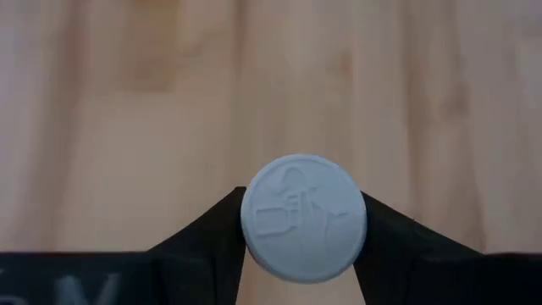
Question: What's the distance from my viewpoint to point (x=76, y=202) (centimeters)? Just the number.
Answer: 18.8

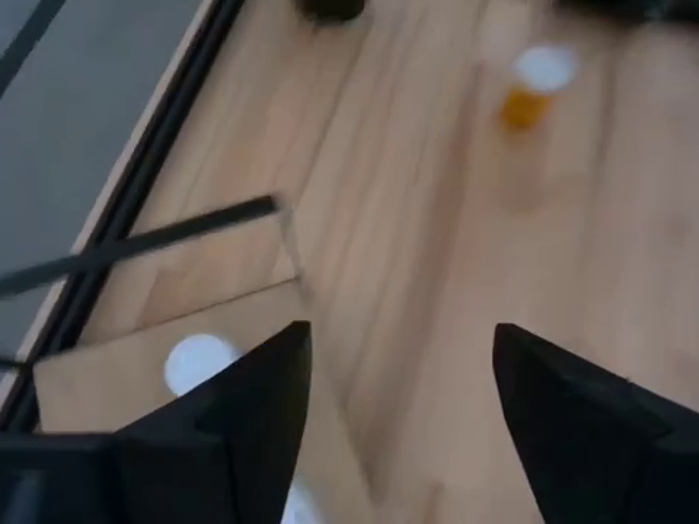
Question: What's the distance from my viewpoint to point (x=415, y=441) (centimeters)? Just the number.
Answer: 36.6

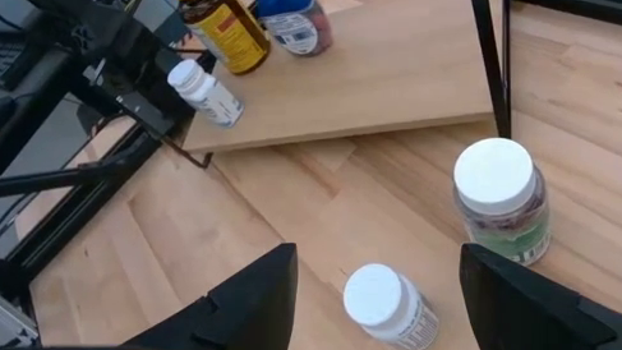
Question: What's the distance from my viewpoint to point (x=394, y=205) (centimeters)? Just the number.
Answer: 41.8

